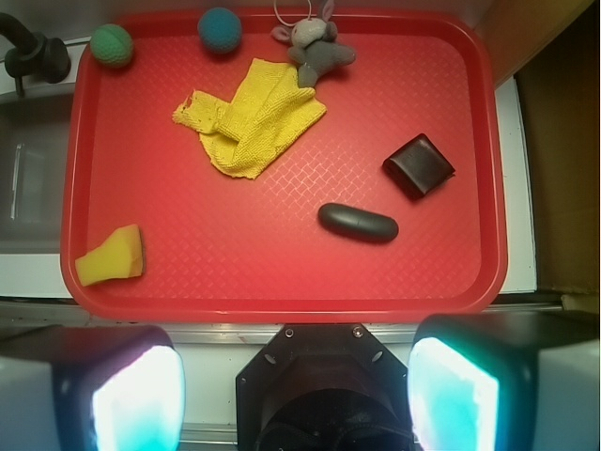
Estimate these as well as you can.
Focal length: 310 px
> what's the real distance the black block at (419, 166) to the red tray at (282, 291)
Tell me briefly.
The distance from the black block at (419, 166) to the red tray at (282, 291) is 17.1 cm.
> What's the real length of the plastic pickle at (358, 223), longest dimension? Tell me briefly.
The actual length of the plastic pickle at (358, 223) is close to 7.7 cm.
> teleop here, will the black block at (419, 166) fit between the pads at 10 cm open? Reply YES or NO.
YES
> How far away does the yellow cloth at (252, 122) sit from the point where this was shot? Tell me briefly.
The yellow cloth at (252, 122) lies at roughly 28.6 cm from the camera.
